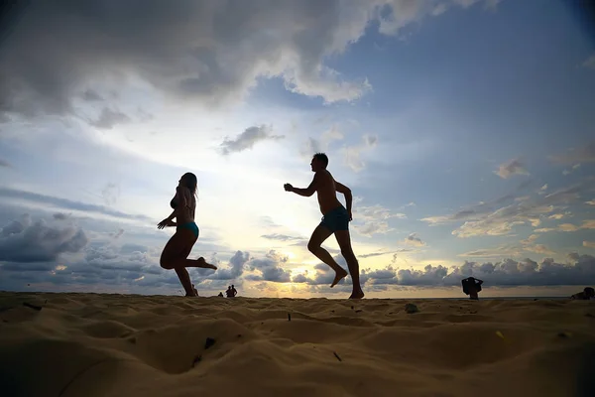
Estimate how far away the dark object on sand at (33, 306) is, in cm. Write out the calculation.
Endpoints: (22, 304), (42, 308)
True size ≈ 15.6 cm
Size in pixels = √((42 − 22)² + (308 − 304)²) = 20 px
Focal length ≈ 310 px
Distance = focal length × true size / size in pixels = 310 × 15.6 / 20 = 241.8 cm
